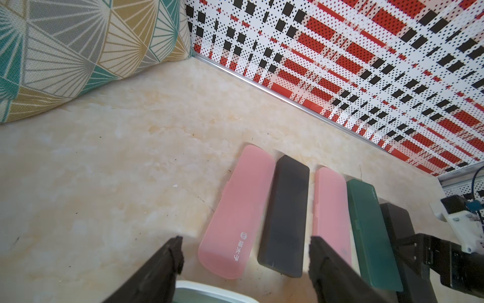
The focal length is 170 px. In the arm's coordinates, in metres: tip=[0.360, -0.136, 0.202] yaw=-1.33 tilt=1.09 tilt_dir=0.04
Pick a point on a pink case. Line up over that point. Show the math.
Pink case: pixel (227, 241)
Going straight down, the gripper lands at: (198, 259)
Offset right in the picture ≈ 0.038 m
Offset up in the picture ≈ 0.022 m
Picture right, in the arm's axes = (cos(yaw), sin(yaw)) = (cos(-1.33), sin(-1.33)) = (0.238, -0.971)
Picture up, in the arm's axes = (-sin(yaw), cos(yaw)) = (0.971, 0.238)
Move = offset right × picture right + offset up × picture up = 0.038 × (0.238, -0.971) + 0.022 × (0.971, 0.238) = (0.030, -0.032) m
Goal = tip + move = (0.360, -0.136) + (0.030, -0.032) = (0.390, -0.168) m
Length of the move = √(0.030² + (-0.032)²) = 0.044 m
Lined up before the move (within 0.02 m)? 0.044 ≥ 0.02, so no
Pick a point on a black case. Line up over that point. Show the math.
Black case: pixel (281, 250)
Going straight down, the gripper lands at: (198, 259)
Offset right in the picture ≈ 0.122 m
Offset up in the picture ≈ 0.011 m
Picture right, in the arm's axes = (cos(yaw), sin(yaw)) = (cos(-1.33), sin(-1.33)) = (0.238, -0.971)
Picture up, in the arm's axes = (-sin(yaw), cos(yaw)) = (0.971, 0.238)
Move = offset right × picture right + offset up × picture up = 0.122 × (0.238, -0.971) + 0.011 × (0.971, 0.238) = (0.040, -0.116) m
Goal = tip + move = (0.360, -0.136) + (0.040, -0.116) = (0.400, -0.252) m
Length of the move = √(0.040² + (-0.116)²) = 0.123 m
Lined up before the move (within 0.02 m)? 0.123 ≥ 0.02, so no
